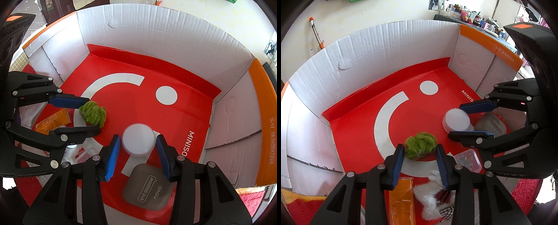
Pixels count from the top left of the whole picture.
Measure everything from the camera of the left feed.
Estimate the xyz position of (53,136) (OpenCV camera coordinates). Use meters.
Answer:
(-0.075, 0.023, 0.071)

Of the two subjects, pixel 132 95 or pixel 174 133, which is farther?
pixel 132 95

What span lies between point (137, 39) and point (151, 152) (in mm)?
151

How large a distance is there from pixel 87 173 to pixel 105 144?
2.56 inches

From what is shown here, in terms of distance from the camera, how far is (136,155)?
105 millimetres

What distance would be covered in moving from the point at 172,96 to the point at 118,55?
112 millimetres

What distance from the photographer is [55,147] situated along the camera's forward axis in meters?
0.067

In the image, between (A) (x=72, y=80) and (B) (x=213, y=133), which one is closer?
(B) (x=213, y=133)

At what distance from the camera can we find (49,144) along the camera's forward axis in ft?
0.207

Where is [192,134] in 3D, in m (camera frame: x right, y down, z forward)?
(0.072, 0.031, 0.124)

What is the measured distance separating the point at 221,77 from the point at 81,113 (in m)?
0.186

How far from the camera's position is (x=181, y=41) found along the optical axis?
10.2 centimetres

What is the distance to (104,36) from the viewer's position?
14.2 cm

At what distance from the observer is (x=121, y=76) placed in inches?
6.43

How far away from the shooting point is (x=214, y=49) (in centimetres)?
8.5

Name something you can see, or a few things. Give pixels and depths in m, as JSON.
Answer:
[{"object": "box walls", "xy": [173, 35], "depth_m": 0.101}, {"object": "liner", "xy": [138, 69], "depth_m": 0.167}, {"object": "white round jar", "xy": [138, 140], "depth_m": 0.112}, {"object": "grey eye-shadow case", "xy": [148, 187], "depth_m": 0.082}]

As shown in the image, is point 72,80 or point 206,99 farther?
point 72,80

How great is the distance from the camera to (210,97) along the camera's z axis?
0.463ft
